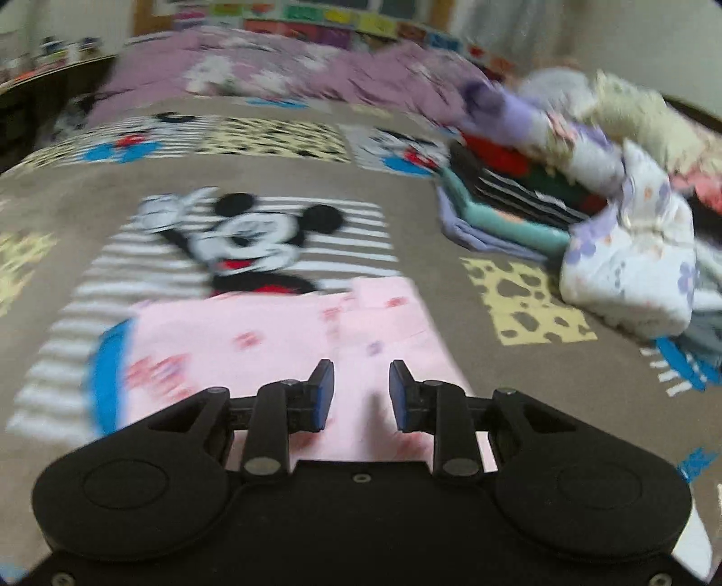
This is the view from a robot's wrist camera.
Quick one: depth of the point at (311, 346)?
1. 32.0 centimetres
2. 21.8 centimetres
2
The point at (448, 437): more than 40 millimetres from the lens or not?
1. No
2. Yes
2
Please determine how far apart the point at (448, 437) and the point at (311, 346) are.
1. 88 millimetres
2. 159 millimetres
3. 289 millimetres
2
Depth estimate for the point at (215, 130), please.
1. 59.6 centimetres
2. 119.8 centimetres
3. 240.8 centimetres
1
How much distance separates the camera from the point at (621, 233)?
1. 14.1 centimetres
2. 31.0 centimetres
2
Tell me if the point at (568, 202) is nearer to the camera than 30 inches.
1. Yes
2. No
1
